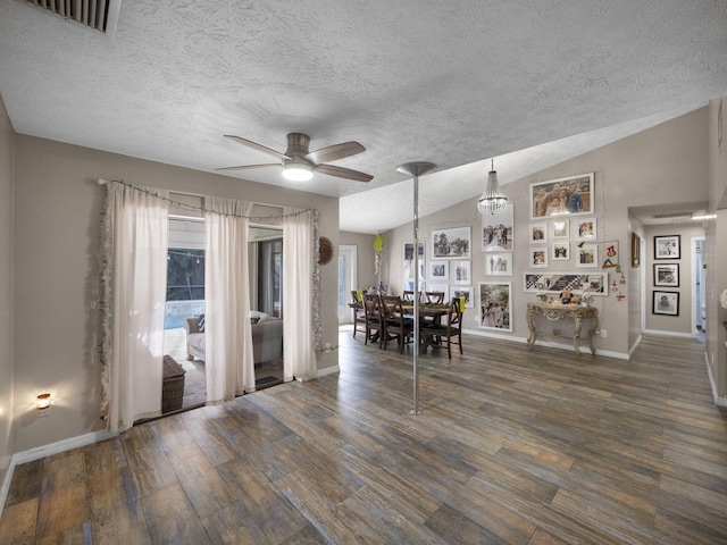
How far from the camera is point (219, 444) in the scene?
98.4 inches

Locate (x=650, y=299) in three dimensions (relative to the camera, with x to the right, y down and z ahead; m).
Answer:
(6.34, 0.59, 6.70)

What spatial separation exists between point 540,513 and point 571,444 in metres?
0.96

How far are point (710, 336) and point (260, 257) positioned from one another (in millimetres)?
6332

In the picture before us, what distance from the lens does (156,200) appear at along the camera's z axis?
284cm

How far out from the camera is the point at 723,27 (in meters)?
1.31

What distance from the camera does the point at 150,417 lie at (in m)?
2.85

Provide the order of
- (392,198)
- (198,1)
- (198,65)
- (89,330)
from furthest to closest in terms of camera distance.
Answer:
(392,198) → (89,330) → (198,65) → (198,1)

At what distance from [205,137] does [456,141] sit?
2.04 m

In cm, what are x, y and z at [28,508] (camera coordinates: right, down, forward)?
(-203, 143, 184)

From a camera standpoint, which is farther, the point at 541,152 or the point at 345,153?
the point at 541,152

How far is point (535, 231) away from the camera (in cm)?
578

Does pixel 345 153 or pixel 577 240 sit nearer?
pixel 345 153

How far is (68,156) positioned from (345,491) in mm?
3341

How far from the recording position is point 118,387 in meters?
2.63

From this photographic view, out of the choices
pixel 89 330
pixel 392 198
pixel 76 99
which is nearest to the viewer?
pixel 76 99

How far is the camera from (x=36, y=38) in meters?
1.36

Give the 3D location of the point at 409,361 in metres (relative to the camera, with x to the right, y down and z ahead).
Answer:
(0.72, 1.41, 4.78)

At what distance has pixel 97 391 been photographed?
8.49ft

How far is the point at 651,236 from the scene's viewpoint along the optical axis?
265 inches

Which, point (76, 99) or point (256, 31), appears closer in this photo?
point (256, 31)

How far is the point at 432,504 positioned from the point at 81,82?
10.4ft

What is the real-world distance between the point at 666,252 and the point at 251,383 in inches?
337
